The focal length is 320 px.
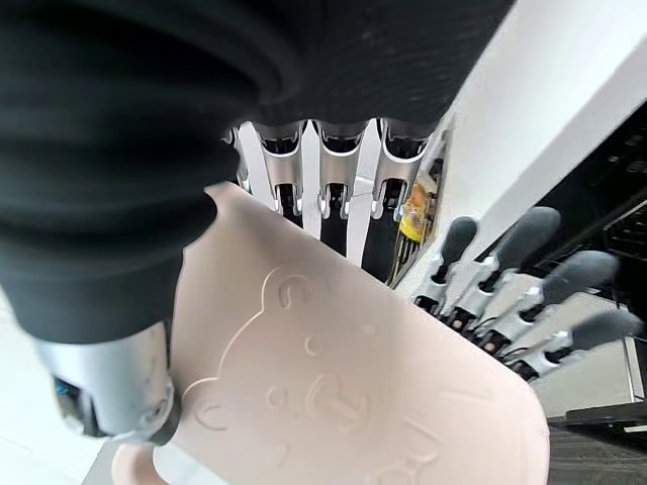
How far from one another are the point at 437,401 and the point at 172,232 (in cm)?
8.6

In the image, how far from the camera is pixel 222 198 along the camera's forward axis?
10.6 centimetres

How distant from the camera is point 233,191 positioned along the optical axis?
4.26 inches

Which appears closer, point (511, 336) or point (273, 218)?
point (273, 218)

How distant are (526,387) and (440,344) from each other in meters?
0.03

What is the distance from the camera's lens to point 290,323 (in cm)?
9.7

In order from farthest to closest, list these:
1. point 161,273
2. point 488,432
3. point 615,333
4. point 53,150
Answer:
point 615,333, point 488,432, point 161,273, point 53,150

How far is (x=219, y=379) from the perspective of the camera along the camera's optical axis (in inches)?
3.67

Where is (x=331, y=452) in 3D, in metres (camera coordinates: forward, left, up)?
(0.092, -0.007, -0.056)

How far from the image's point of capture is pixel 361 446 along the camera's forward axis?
0.09 meters

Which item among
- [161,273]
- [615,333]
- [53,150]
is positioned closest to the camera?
[53,150]

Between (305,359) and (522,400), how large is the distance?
6.5 centimetres

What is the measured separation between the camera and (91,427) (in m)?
0.07

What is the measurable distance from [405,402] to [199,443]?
0.06 metres

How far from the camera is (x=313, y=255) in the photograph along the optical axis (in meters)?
0.10

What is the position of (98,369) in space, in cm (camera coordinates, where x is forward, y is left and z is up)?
(6.6, 4.3, -2.3)

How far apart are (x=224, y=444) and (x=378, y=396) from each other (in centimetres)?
4.7

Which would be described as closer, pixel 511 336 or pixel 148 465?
pixel 148 465

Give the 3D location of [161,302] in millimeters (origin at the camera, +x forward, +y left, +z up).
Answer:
(68, 31, -9)

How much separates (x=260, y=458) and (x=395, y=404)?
0.138ft

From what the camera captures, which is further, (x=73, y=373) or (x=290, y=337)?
(x=290, y=337)

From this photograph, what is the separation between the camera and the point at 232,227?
0.10m

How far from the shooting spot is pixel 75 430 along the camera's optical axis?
0.07 meters
